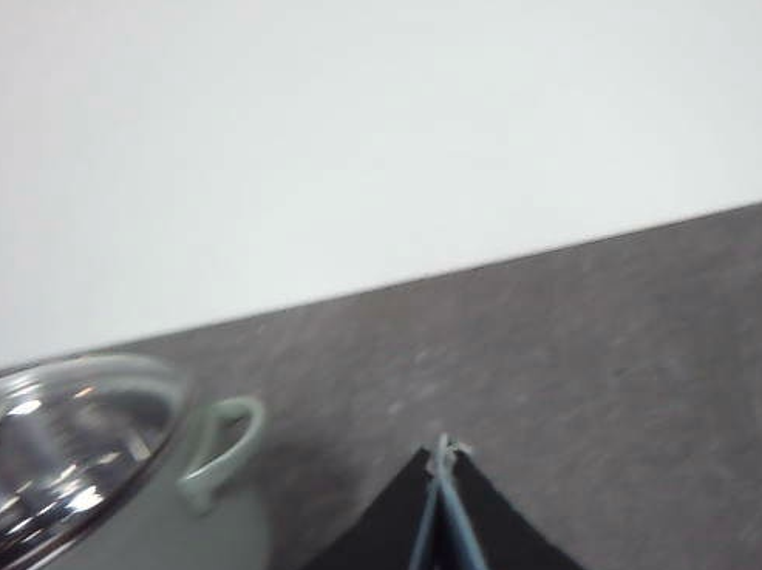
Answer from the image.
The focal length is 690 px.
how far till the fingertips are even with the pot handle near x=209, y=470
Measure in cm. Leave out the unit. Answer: 18.6
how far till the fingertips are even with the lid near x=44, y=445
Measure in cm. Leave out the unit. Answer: 27.6
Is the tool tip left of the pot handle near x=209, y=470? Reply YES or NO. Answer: NO
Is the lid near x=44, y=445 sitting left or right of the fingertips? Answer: left
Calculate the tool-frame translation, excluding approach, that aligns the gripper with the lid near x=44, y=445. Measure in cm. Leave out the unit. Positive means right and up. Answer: -25.7, -16.0
